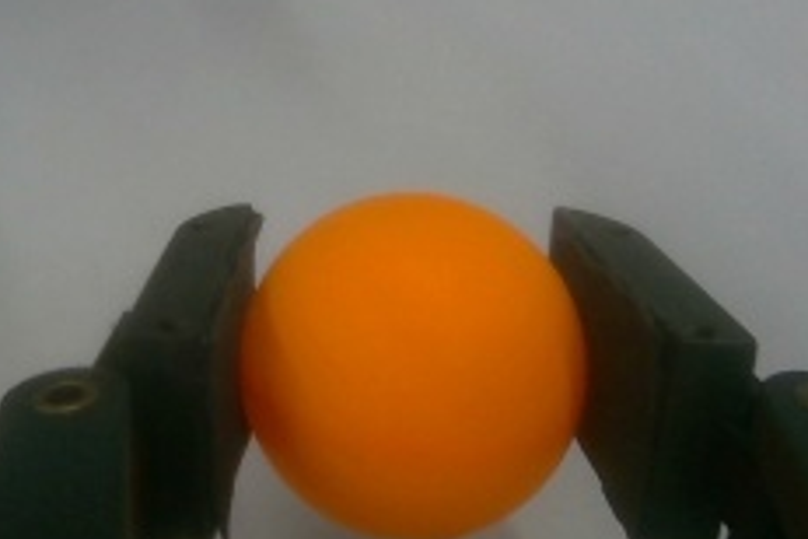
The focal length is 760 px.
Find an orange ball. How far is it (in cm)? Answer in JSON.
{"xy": [410, 355], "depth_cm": 6.7}
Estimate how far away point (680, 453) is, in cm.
6.9
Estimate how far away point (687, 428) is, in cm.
6.8
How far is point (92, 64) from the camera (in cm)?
19.2
